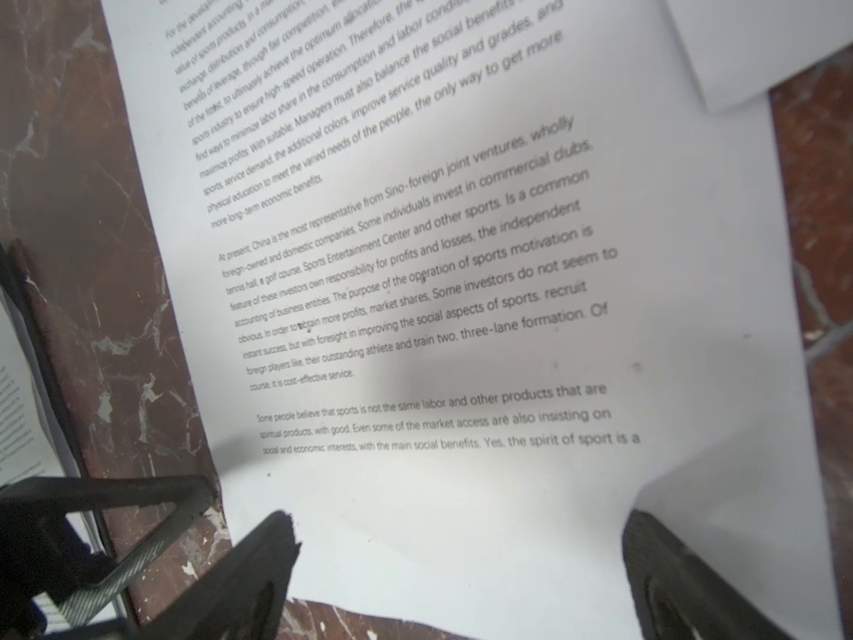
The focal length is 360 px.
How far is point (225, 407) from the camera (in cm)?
16.1
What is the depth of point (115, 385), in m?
0.20
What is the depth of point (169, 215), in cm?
16.0
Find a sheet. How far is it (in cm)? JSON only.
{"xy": [473, 236], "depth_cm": 10.3}
